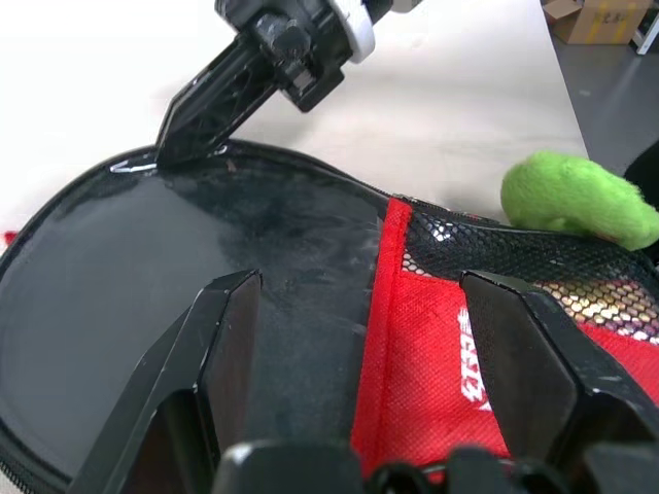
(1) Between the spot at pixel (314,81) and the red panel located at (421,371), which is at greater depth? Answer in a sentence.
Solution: Between the spot at pixel (314,81) and the red panel located at (421,371), the one lying at greater depth is the spot at pixel (314,81).
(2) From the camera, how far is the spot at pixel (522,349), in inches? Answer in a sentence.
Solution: The distance from the camera to the spot at pixel (522,349) is 2.9 inches.
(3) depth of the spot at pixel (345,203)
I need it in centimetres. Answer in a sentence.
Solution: The camera is separated from the spot at pixel (345,203) by 20.5 centimetres.
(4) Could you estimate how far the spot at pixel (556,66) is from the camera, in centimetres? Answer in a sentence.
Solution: The spot at pixel (556,66) has a depth from the camera of 36.2 centimetres.
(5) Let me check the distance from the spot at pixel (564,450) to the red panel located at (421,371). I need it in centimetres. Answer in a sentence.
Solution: Between the spot at pixel (564,450) and the red panel located at (421,371), the distance is 8.4 centimetres.
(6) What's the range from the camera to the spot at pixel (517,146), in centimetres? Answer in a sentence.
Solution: The range from the camera to the spot at pixel (517,146) is 27.4 centimetres.
